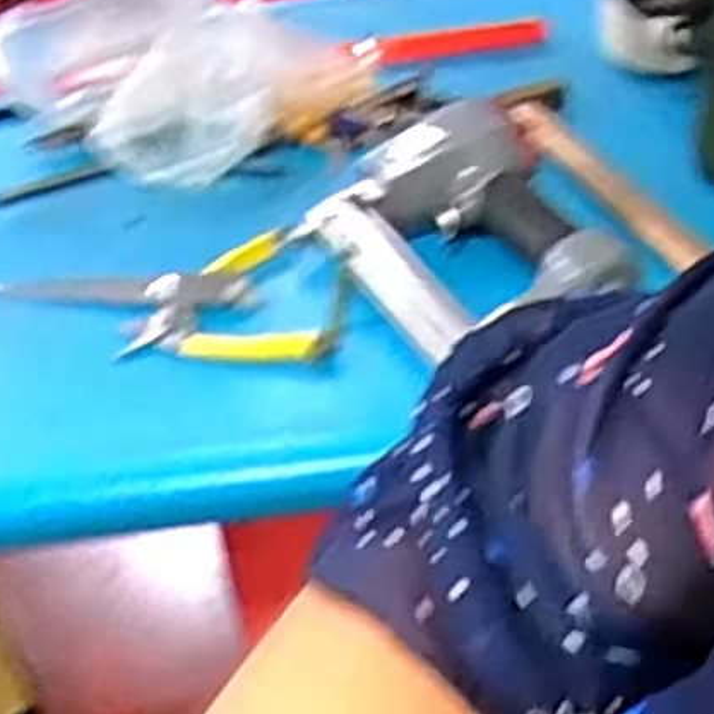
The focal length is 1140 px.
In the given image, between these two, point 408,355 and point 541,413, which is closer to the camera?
point 541,413

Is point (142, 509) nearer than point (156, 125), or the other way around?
point (142, 509)

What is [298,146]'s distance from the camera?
87.0 cm

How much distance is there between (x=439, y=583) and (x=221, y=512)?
0.363m

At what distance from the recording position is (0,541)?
634 mm

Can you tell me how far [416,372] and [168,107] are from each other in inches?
12.00

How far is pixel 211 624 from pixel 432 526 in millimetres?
924

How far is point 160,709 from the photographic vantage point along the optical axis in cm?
115.5

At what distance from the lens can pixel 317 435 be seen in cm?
64.6

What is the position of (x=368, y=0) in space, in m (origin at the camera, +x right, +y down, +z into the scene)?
(0.011, -0.328, 1.040)

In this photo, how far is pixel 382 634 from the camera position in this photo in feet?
0.926

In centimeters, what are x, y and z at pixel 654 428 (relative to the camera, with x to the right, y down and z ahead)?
(6.5, 1.6, 24.7)

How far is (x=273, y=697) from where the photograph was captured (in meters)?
0.272

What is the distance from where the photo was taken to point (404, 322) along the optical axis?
668 millimetres

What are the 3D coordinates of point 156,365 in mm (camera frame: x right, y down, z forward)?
(-119, 5, 691)

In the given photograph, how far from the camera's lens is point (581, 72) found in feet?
3.005

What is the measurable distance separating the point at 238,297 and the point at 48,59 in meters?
0.323

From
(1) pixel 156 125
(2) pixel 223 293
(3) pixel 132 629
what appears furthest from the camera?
(3) pixel 132 629

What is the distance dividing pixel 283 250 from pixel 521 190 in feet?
0.527

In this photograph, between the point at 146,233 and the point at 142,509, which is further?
the point at 146,233

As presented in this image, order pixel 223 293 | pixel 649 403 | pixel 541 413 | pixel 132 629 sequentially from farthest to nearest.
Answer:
pixel 132 629
pixel 223 293
pixel 541 413
pixel 649 403

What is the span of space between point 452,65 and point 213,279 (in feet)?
1.122

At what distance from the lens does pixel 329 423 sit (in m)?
0.651
